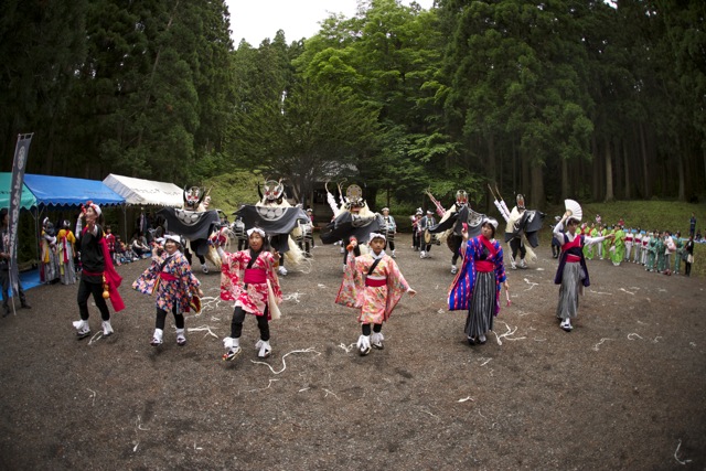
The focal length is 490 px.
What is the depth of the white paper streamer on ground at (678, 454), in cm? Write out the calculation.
Edges: (679, 439), (691, 462)
Physical span ≈ 22.0 cm
Span in pixels = √((691 - 679)² + (462 - 439)²) = 26 px
Depth = focal length × physical span / span in pixels = 490 × 22.0 / 26 = 414.6 cm
